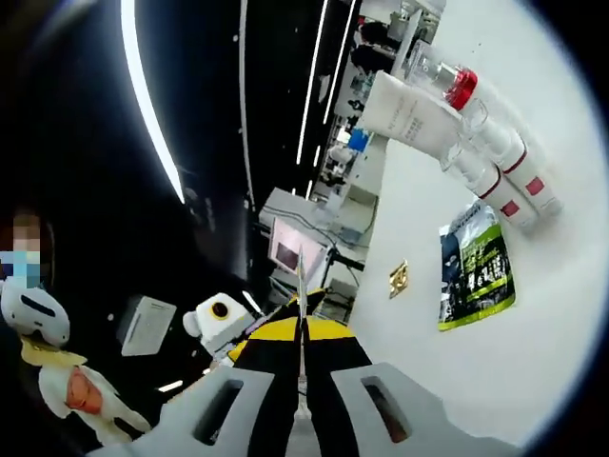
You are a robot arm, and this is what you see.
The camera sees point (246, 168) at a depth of 3.7 m.
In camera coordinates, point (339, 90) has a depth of 4.6 m.
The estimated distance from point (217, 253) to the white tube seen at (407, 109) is 1.1 m.
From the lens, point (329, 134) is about 5.6 m away.
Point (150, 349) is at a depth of 2.0 m.
